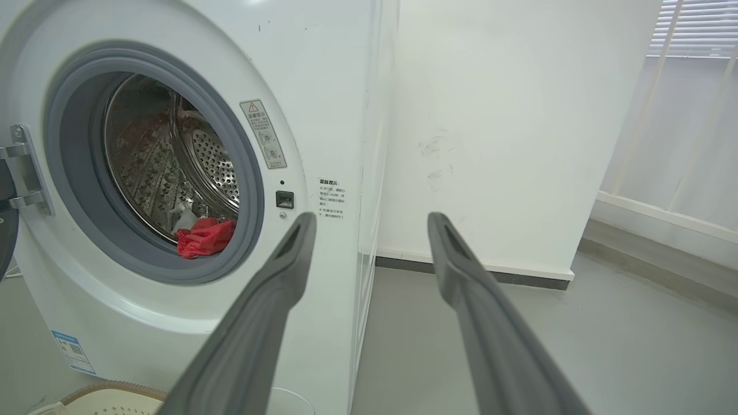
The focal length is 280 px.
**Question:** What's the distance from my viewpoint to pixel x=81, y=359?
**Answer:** About 54.4 cm.

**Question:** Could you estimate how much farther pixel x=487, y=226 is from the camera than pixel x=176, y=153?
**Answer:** By about 17.9 cm.

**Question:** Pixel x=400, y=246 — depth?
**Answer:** It's 102.8 cm away.

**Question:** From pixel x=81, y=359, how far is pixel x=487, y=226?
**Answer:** It's about 108.9 cm.

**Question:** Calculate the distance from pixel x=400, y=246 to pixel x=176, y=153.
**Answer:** Best guess: 75.0 cm.

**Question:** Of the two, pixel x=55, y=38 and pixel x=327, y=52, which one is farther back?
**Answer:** That's pixel x=55, y=38.

